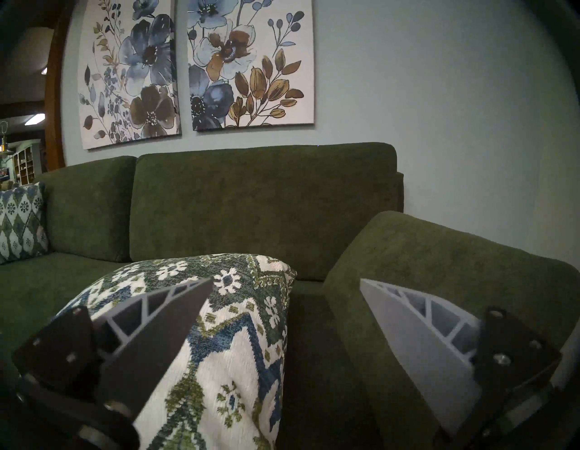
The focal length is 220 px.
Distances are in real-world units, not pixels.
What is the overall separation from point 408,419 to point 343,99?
1073 millimetres

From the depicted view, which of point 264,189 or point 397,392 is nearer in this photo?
point 397,392

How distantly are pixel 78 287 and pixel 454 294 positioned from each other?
0.979 metres

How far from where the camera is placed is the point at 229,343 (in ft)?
0.767

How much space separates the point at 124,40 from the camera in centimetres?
96.2

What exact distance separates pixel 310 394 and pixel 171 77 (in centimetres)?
137.6

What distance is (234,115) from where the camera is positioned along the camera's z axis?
40.29 inches

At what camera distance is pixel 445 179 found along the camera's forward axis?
95.8 centimetres

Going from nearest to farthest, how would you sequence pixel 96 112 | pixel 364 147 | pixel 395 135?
pixel 364 147
pixel 395 135
pixel 96 112

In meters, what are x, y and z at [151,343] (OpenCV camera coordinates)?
(-0.043, 0.038, 0.063)

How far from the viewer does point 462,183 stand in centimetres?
94.5

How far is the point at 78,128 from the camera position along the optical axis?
1225 mm

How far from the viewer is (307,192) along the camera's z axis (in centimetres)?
68.1

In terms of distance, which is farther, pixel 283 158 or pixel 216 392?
pixel 283 158

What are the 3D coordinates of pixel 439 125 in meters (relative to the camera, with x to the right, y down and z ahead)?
(0.688, -0.436, 0.890)

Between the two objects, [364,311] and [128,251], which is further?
[128,251]

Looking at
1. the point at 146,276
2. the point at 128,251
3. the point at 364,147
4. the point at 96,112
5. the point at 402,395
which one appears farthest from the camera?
the point at 96,112

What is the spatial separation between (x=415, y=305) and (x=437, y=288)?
229 millimetres

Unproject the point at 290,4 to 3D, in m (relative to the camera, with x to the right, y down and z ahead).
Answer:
(0.020, -0.964, 0.810)

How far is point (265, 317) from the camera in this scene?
296mm

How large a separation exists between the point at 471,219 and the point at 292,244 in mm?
961

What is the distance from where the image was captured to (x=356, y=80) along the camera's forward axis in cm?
89.9

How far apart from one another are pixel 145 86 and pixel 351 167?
117.2 centimetres
